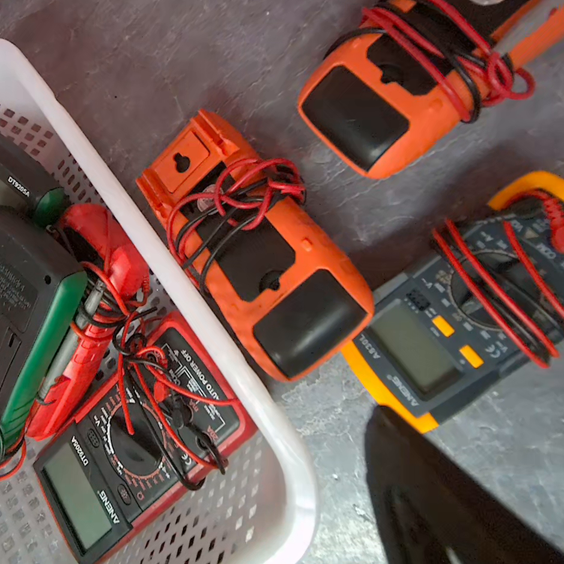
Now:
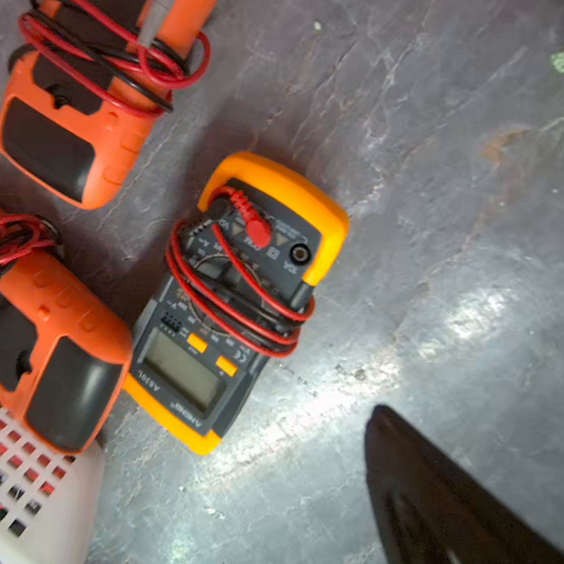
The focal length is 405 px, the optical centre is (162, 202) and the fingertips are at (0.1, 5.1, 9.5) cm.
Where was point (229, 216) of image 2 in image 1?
[527, 220]
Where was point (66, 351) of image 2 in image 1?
[319, 282]
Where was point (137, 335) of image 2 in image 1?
[375, 300]
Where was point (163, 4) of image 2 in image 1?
[532, 25]
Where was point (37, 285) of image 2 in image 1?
[302, 221]
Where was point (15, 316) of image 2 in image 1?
[274, 239]
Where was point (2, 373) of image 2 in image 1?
[240, 284]
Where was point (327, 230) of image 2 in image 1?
out of view
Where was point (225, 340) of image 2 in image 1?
[480, 331]
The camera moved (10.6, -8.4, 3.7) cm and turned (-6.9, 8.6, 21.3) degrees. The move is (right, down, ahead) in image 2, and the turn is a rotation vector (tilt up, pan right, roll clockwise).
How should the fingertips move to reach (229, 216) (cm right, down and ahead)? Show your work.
Same point in image 1: (527, 220)
Lens distortion: small
Without the rotation = (527, 220) rotated by (6.9, -8.6, -21.3) degrees = (412, 61)
Disparity in x = 412 - 229 = 183 px
Pixels from centre = 412 - 162 = 250 px
Depth = (focal length * move right - pixels from centre * move ahead) / disparity = (405 * 10.6 - 250 * 3.7) / 183 = (4293 - 925) / 183 = 3368 / 183 = 18.4 cm
Right of the camera = (x - centre x) * depth / focal length = (229 - 162) * 18.4 / 405 = 3.0 cm
Down from the camera = (y - centre y) * depth / focal length = (216 - 202) * 18.4 / 405 = 0.6 cm
Offset = (right, down, depth) - fingertips = (3.0, 0.6, 18.4) - (0.1, 5.1, 9.5) = (2.9, -4.5, 8.9) cm
Would closing now pinch that exact spot? no
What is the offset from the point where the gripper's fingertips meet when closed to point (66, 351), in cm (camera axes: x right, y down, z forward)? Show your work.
Same point in image 1: (319, 282)
Lens distortion: small
Without the rotation = (319, 282) rotated by (6.9, -8.6, -21.3) degrees = (261, 183)
Disparity in x = 261 - 66 = 195 px
Pixels from centre = 261 - 162 = 99 px
Depth = (focal length * move right - pixels from centre * move ahead) / disparity = (405 * 10.6 - 99 * 3.7) / 195 = (4293 - 366.3) / 195 = 3926.7 / 195 = 20.1 cm
Right of the camera ≈ -4.8 cm
Down from the camera ≈ 6.9 cm
Offset = (right, down, depth) - fingertips = (-4.8, 6.9, 20.1) - (0.1, 5.1, 9.5) = (-4.9, 1.8, 10.6) cm
Would closing now pinch that exact spot? no
